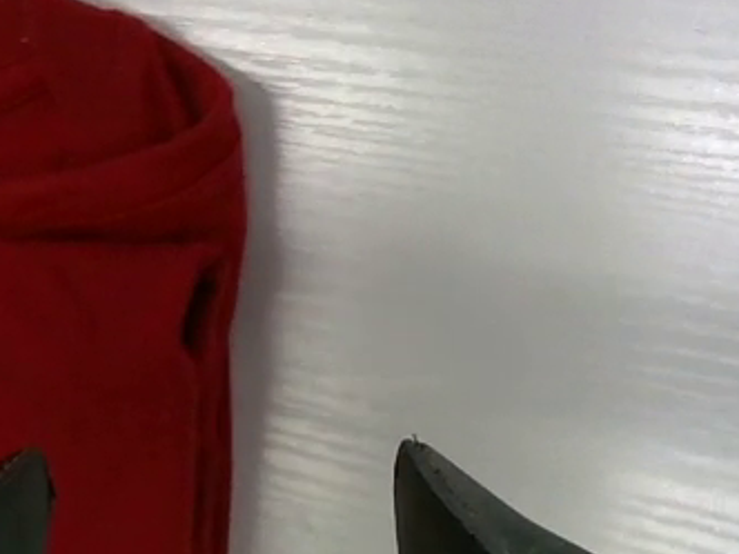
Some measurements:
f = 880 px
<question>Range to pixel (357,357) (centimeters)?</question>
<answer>Close to 20.3 cm.</answer>
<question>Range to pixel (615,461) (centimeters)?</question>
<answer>Close to 19.5 cm.</answer>
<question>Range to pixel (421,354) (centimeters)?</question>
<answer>Close to 20.0 cm.</answer>
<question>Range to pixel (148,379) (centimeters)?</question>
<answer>Close to 19.2 cm.</answer>
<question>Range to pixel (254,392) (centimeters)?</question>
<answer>Close to 20.9 cm.</answer>
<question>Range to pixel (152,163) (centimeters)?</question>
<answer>Close to 18.2 cm.</answer>
